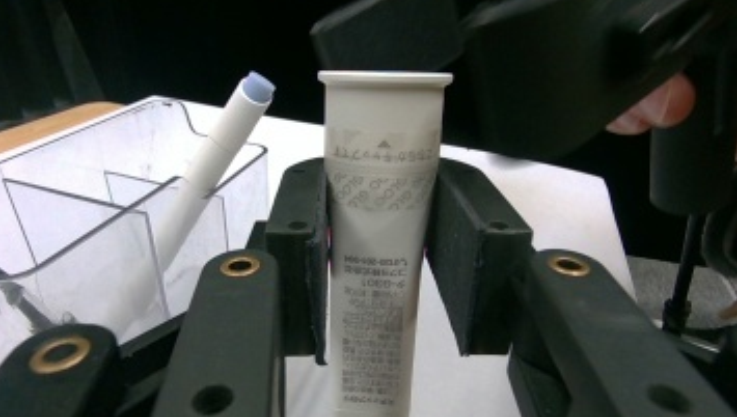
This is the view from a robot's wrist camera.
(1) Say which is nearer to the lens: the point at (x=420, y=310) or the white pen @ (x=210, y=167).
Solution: the white pen @ (x=210, y=167)
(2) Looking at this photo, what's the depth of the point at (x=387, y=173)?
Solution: approx. 84 mm
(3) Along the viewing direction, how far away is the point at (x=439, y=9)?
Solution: approx. 124 mm
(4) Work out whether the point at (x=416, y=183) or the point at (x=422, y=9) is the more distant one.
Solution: the point at (x=422, y=9)
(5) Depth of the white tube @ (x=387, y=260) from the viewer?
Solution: approx. 91 mm
